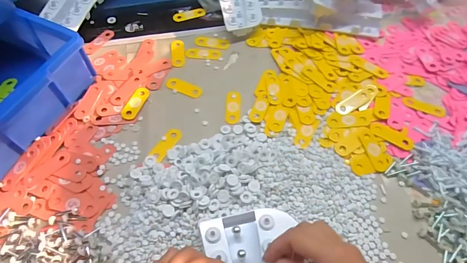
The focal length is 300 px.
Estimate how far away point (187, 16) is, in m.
0.600
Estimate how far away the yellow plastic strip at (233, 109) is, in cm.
49.3
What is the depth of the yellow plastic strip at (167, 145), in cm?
45.8
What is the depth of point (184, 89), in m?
0.513
